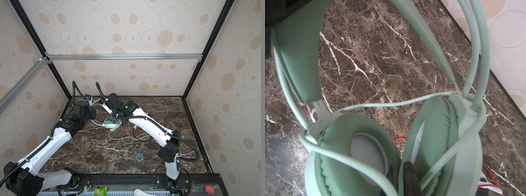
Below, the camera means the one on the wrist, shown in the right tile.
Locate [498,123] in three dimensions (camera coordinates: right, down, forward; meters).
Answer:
(0.342, 0.079, 0.430)

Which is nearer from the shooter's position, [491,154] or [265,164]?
[265,164]

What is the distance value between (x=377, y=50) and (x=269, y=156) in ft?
1.13

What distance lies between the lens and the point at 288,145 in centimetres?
31.4

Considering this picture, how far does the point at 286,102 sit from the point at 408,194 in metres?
0.37

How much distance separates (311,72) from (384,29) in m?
0.33

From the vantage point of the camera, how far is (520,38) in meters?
0.37

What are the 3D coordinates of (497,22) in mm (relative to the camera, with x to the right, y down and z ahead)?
(316, -219, 391)

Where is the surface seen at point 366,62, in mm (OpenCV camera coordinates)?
(-82, -95, 376)

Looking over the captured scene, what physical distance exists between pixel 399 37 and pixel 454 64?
0.20 meters

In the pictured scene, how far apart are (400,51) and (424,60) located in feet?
0.26

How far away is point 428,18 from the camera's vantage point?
1.439 feet

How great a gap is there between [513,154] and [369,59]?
0.54 metres

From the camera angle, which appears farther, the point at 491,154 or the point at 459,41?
the point at 459,41

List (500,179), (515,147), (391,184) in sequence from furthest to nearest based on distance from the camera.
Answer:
(515,147), (500,179), (391,184)

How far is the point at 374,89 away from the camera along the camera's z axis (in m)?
0.37

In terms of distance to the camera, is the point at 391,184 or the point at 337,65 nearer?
the point at 391,184

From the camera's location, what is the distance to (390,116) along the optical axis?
0.37 meters

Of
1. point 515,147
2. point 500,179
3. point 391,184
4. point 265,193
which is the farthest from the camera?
point 515,147

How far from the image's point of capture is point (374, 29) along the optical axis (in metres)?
0.40

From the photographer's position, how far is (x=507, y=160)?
16.40 inches

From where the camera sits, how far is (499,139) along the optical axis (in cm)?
42.2

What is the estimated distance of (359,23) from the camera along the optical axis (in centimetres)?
38.9
